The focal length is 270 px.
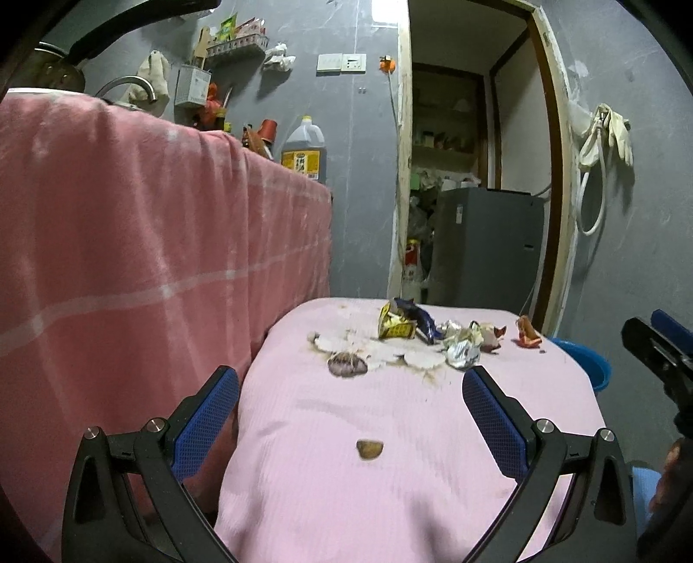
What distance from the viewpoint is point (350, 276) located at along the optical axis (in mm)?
908

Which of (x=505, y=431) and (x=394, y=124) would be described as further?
(x=394, y=124)

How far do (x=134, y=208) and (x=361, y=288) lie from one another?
826 millimetres

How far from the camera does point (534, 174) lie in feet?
3.901

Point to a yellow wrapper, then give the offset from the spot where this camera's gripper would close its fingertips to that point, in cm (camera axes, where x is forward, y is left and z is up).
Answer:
[396, 326], offset (25.0, -7.0, -1.5)

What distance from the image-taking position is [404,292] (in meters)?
1.818

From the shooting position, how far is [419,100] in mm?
1753

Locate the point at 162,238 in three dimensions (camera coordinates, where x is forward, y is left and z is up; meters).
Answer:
(0.145, 0.125, 0.036)

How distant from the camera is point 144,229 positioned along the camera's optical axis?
12.3cm

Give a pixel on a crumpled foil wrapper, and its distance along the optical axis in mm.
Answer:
[463, 349], 294 mm

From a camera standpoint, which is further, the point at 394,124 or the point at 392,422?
the point at 394,124

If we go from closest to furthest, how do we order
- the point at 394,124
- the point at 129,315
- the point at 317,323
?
1. the point at 129,315
2. the point at 317,323
3. the point at 394,124

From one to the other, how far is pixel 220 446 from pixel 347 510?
6.18 inches

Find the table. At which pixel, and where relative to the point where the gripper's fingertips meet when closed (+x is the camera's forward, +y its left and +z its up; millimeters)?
[390,511], offset (0, -28, -112)

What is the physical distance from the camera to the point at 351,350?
1.086 feet

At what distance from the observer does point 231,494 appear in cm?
14.4

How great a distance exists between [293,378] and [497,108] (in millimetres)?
2362

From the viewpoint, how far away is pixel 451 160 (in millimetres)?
1891

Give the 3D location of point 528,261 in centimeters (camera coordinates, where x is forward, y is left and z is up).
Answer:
(118.2, -96.2, 16.4)

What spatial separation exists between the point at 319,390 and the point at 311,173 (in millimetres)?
671
